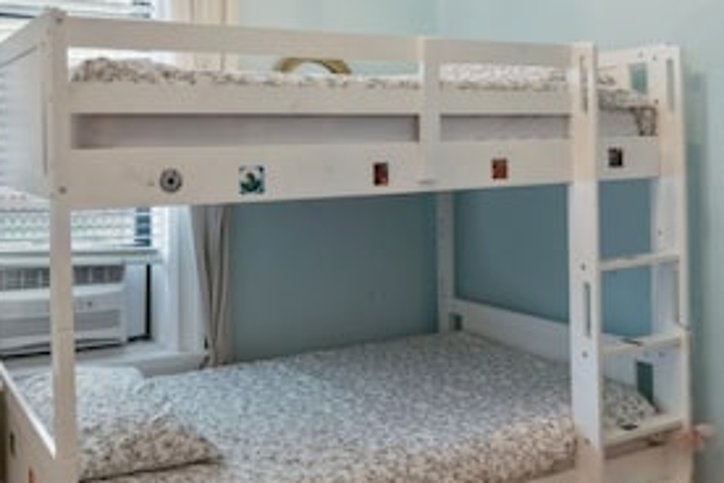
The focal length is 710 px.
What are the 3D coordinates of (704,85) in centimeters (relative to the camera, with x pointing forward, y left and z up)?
(263, -108, 53)

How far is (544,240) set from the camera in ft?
10.3

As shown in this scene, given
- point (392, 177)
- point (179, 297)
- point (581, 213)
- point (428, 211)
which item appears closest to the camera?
point (392, 177)

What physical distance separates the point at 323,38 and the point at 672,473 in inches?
72.9

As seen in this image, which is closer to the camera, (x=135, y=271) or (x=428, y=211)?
(x=135, y=271)

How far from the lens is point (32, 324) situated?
246cm

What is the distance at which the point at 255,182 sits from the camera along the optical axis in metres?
1.66

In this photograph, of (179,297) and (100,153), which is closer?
(100,153)

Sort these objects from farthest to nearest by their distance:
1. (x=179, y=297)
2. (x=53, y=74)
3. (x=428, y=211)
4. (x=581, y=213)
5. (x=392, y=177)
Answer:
(x=428, y=211), (x=179, y=297), (x=581, y=213), (x=392, y=177), (x=53, y=74)

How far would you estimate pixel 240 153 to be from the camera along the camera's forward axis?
163 cm

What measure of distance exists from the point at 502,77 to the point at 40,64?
1.38m

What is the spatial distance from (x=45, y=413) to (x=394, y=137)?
120 cm

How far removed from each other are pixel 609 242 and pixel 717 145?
502 millimetres

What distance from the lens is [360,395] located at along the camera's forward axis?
2.53 meters

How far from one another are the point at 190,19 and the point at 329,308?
136 cm

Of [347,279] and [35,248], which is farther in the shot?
[347,279]

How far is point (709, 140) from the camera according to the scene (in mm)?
2635

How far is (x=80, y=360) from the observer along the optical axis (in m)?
2.55

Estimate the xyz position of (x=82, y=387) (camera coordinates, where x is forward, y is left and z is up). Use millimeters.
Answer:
(1996, 809, -421)

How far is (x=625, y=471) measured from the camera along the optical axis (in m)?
2.57

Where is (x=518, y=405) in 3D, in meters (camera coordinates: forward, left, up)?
(2.48, -0.45, -0.49)

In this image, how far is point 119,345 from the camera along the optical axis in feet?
8.83

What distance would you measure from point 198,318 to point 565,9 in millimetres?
1877
